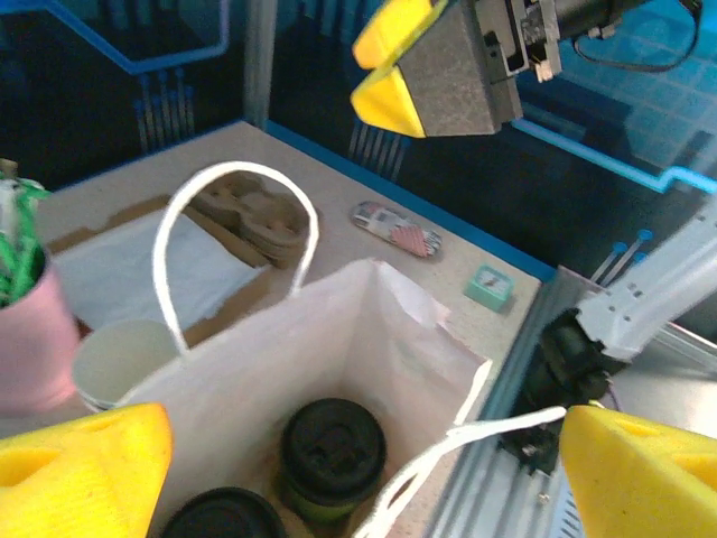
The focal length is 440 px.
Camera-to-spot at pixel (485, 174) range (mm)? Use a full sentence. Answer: The distance from the camera to the spot at pixel (485, 174) comes out to 797 mm.
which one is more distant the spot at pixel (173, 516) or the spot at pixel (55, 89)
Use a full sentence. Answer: Comparing the spot at pixel (173, 516) with the spot at pixel (55, 89), the object at greater depth is the spot at pixel (55, 89).
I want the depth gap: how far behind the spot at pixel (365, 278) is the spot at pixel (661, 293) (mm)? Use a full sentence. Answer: Along the optical axis, the spot at pixel (661, 293) is offset behind the spot at pixel (365, 278) by 92 mm.
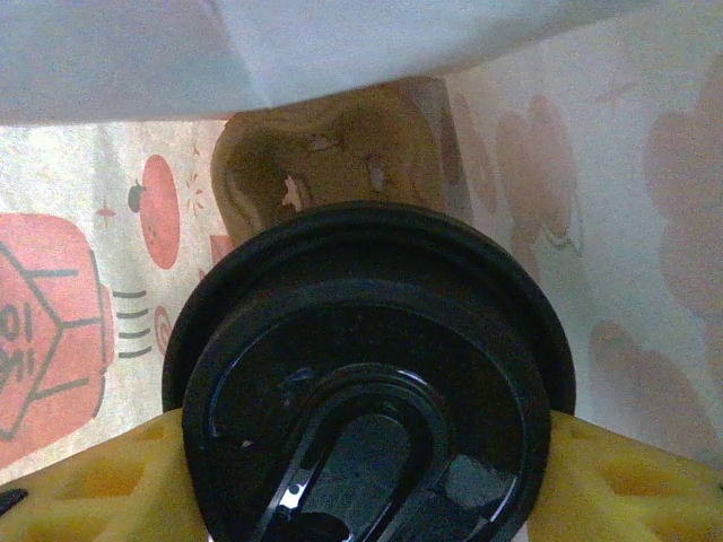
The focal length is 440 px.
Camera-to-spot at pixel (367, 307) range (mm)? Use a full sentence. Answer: The distance from the camera to the spot at pixel (367, 307) comes out to 73 mm.
